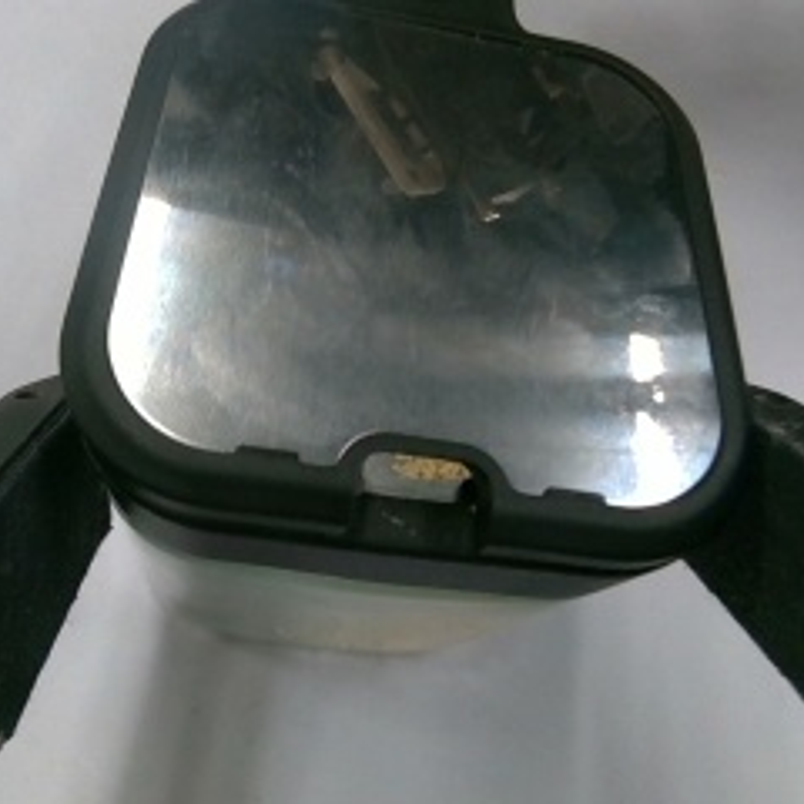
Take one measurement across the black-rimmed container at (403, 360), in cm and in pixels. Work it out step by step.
Physical size: about 6.7 cm
Edge pixels: (74, 294), (740, 371)
Size in pixels = sqrt((740 - 74)^2 + (371 - 294)^2) = 670 px
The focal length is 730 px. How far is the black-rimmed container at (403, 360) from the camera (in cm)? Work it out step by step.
Distance from the camera = focal length * physical size / size in pixels = 730 * 6.7 / 670 = 7.3 cm
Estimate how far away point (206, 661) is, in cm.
14.4
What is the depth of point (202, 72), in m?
0.082
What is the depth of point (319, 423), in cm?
6.7
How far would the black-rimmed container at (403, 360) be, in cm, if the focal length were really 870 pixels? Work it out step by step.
Distance from the camera = focal length * physical size / size in pixels = 870 * 6.7 / 670 = 8.7 cm
